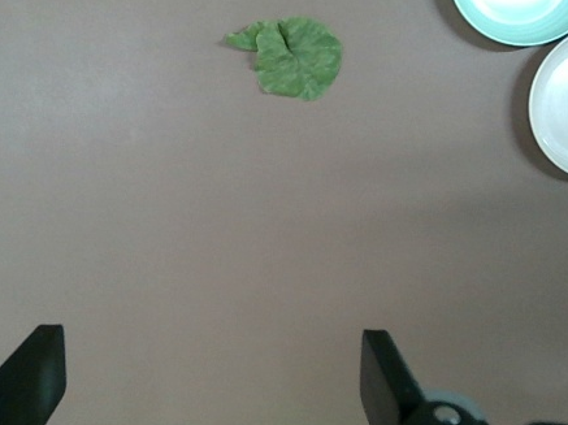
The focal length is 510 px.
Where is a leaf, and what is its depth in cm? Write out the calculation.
Location: (298, 60)
Edges: (268, 20), (321, 94)
Size in the image = sqrt((321 - 268)^2 + (94 - 20)^2) = 91 px
True size: about 11.6 cm
Depth = focal length * true size / size in the image = 510 * 11.6 / 91 = 65.0 cm
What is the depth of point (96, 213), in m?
0.677
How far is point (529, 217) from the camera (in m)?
0.670
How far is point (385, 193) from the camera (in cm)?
66.9
